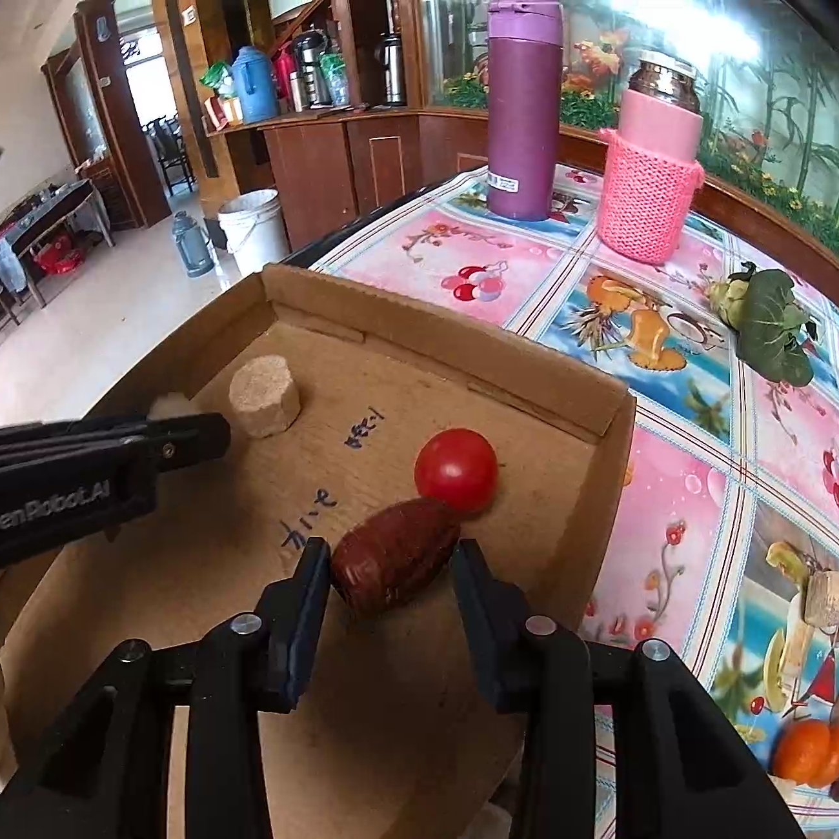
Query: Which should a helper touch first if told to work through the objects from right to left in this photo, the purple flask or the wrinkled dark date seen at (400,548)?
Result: The purple flask
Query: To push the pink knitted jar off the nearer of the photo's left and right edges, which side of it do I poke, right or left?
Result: Left
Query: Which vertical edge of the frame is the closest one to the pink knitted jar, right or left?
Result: Right
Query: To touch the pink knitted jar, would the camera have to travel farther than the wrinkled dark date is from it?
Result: Yes
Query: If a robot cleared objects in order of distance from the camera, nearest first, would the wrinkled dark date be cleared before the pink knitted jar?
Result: Yes
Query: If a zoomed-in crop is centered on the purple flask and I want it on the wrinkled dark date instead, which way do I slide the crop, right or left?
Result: Left
